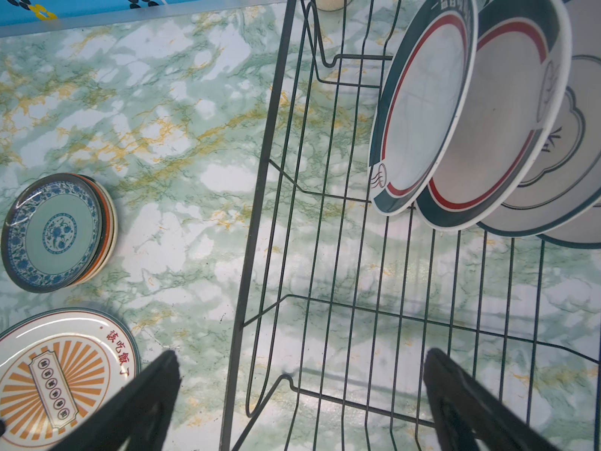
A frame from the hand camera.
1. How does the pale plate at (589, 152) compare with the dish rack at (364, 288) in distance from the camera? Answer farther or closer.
Closer.
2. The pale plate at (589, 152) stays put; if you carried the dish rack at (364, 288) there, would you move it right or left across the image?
Right.
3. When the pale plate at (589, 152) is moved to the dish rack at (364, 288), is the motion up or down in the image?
Down.
